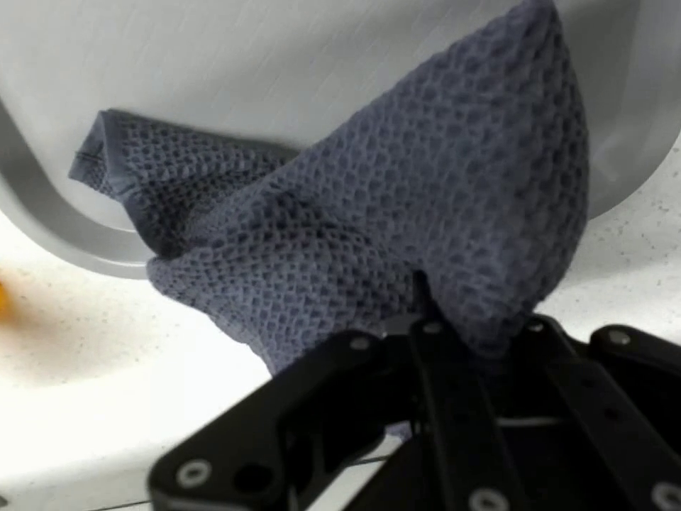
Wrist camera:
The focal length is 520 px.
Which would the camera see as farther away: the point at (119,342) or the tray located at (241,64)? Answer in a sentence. Of the point at (119,342) and the tray located at (241,64), the one farther from the camera is the point at (119,342).
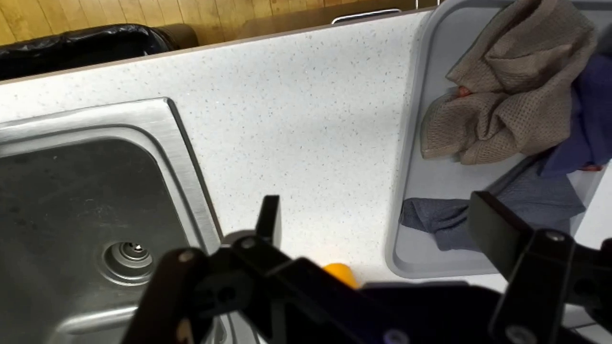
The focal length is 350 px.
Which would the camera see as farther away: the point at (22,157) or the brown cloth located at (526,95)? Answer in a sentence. Of the point at (22,157) and the brown cloth located at (526,95), the one farther from the camera is the point at (22,157).
